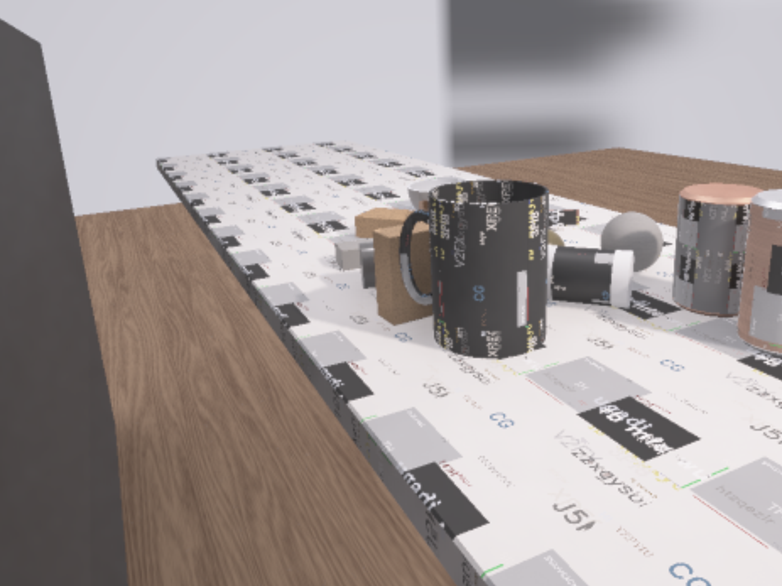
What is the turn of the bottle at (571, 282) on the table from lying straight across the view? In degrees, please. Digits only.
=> 25
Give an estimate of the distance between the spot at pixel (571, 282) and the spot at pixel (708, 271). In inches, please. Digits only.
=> 5
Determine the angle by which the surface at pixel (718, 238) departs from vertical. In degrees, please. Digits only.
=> 0
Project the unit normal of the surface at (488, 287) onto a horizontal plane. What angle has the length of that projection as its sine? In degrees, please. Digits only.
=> 90
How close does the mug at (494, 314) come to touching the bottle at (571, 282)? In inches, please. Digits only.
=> 1
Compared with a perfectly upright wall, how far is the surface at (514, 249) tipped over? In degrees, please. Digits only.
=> 0
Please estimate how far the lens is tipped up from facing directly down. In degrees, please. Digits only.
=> 70
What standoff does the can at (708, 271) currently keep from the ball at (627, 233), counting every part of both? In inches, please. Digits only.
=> 2
